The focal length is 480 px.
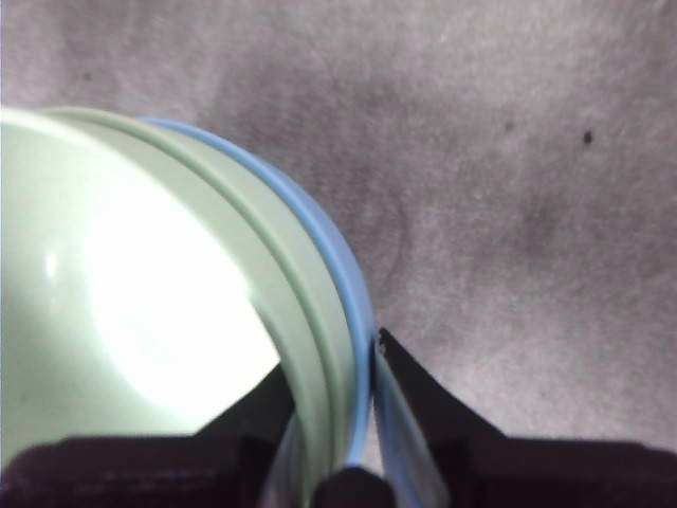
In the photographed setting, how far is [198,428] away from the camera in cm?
15.6

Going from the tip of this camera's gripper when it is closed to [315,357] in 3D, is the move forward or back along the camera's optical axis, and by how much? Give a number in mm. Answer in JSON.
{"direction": "back", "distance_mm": 38}

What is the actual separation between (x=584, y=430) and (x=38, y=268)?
179 millimetres

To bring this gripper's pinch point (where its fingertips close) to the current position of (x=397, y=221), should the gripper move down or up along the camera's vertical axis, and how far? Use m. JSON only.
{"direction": "up", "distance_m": 0.037}

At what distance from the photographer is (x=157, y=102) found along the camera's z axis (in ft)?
0.691

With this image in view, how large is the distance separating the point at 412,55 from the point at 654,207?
0.304 ft

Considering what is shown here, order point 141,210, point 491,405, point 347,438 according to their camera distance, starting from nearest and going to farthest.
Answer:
1. point 347,438
2. point 141,210
3. point 491,405

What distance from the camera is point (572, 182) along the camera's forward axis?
0.152 m

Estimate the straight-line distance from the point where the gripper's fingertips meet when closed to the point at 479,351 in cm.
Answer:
5.6

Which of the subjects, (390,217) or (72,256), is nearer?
(72,256)

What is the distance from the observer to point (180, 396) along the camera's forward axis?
15.9 centimetres

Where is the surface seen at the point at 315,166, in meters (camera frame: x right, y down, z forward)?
(-0.012, -0.033, 0.185)

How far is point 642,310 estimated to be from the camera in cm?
14.7

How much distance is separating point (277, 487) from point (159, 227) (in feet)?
0.306

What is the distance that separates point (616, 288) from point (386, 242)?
0.075 metres

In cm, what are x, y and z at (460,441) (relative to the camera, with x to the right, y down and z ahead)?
(1.5, 2.5, 6.3)

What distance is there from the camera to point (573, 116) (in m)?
0.151

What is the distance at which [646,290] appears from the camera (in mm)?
146

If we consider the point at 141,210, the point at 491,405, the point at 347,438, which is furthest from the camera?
the point at 491,405

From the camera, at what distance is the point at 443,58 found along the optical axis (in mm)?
164

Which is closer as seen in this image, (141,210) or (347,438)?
(347,438)

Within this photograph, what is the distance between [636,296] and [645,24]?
0.268 ft

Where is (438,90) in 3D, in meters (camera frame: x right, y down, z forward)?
(0.032, -0.056, 0.166)

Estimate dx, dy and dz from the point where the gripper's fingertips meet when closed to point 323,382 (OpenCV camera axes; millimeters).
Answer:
(-5, 1, -36)

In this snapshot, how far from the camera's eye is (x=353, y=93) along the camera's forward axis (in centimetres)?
17.8

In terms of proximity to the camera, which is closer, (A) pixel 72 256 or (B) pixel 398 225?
(A) pixel 72 256

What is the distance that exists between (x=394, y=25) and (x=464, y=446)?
0.498 ft
